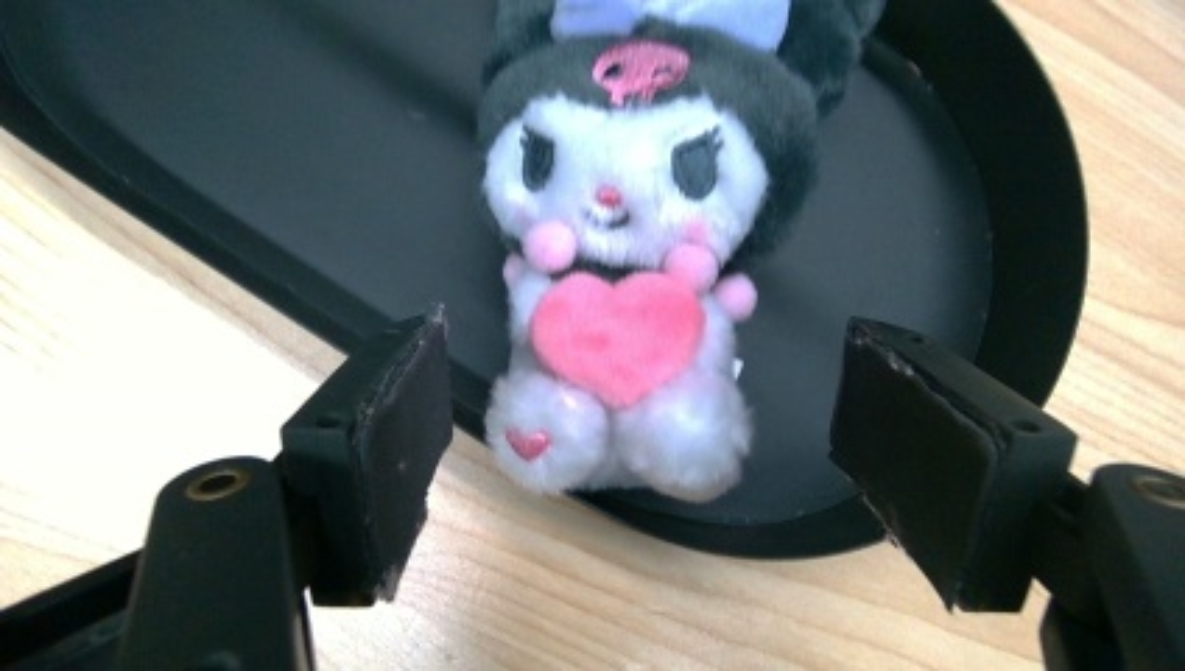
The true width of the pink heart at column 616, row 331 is 3 cm.
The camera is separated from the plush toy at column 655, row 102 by 11 cm.
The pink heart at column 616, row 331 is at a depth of 11 cm.
